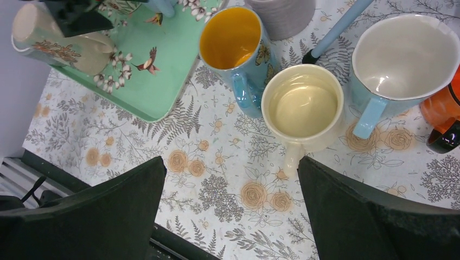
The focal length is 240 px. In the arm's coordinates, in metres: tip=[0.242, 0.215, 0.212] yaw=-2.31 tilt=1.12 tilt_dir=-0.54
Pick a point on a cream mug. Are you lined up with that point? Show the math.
Cream mug: at (302, 97)
Where the gripper would land, going straight down: (288, 172)
Error right in the picture ≈ 0.028 m
Error up in the picture ≈ 0.108 m
Picture right, in the arm's axes = (cos(yaw), sin(yaw)) = (cos(-2.31), sin(-2.31)) = (-0.674, -0.739)
Picture up, in the arm's axes = (-sin(yaw), cos(yaw)) = (0.739, -0.674)
Move = error right × picture right + error up × picture up = 0.028 × (-0.674, -0.739) + 0.108 × (0.739, -0.674) = (0.061, -0.093) m
Goal = tip + move = (0.242, 0.215) + (0.061, -0.093) = (0.303, 0.122) m
Length of the move = √(0.061² + (-0.093)²) = 0.111 m
Lined up (within 0.02 m)? 0.111 ≥ 0.02, so no
